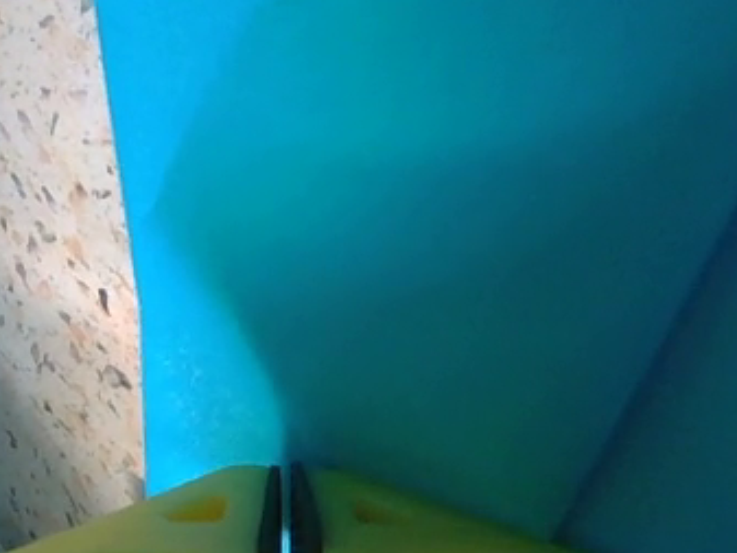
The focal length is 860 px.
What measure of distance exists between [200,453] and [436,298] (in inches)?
1.76

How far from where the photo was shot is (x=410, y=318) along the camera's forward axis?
0.08 m

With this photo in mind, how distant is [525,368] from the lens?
72 millimetres

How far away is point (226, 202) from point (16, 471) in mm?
92

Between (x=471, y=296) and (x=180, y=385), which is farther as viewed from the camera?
(x=180, y=385)

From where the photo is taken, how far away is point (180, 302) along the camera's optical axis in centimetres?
9.5

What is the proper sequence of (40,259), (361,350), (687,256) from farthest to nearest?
(40,259)
(361,350)
(687,256)

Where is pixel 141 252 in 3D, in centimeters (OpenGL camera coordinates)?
(-2.6, 0.3, -9.6)

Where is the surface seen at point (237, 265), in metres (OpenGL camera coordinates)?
(-0.014, 0.001, -0.087)

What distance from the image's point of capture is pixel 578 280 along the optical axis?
0.07 meters

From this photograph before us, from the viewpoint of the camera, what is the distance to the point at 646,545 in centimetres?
7.2

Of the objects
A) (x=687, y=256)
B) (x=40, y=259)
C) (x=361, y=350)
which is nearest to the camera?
(x=687, y=256)

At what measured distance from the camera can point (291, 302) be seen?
0.09 meters

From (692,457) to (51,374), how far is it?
3.65 inches

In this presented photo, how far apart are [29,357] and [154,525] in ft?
0.21

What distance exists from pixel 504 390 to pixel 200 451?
0.05 meters

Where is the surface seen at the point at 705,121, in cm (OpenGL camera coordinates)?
(2.1, 1.0, -5.6)

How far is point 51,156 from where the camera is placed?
0.339ft

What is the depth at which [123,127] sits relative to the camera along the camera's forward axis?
0.292 feet

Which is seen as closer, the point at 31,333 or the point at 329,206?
the point at 329,206

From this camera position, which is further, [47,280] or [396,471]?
[47,280]

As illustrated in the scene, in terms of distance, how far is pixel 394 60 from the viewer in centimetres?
6.7
